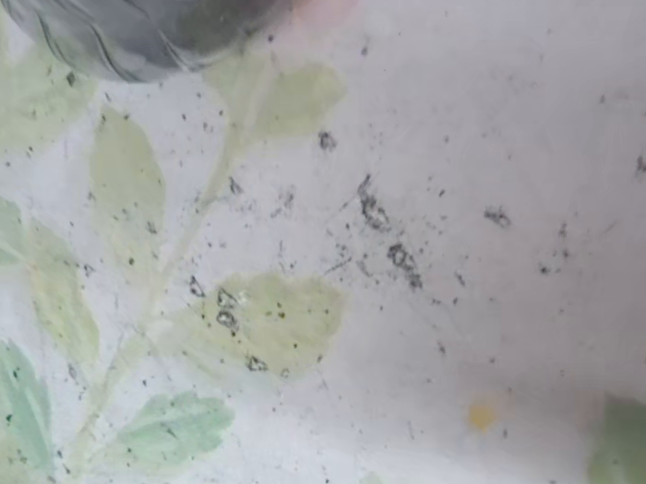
### If you measured from the camera, would the spot at pixel (29, 283) or the spot at pixel (614, 188) be closer?
the spot at pixel (614, 188)

### Let me know the depth of the spot at pixel (255, 259). I need it in cm.
18.7 cm

### From this vantage point, how far off is the spot at pixel (187, 301)? I need it in cm.
19.2 cm

### I'd like the distance from the camera to the spot at pixel (331, 350). I need it in cm.
17.8 cm

### Could you tell me how far apart the spot at pixel (187, 301) and the spot at pixel (614, 188) really are? I need it in cm.
12.2 cm

